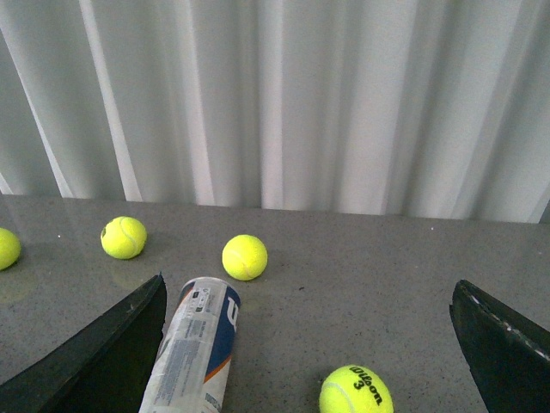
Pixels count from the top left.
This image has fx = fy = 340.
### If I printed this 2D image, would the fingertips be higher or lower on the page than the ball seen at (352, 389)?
Higher

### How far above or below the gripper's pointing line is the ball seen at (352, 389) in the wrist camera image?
22.3 cm down

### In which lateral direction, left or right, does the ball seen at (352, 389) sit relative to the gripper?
Right

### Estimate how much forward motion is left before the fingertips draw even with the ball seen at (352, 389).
10.9 cm

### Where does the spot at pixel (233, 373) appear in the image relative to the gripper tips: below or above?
Below

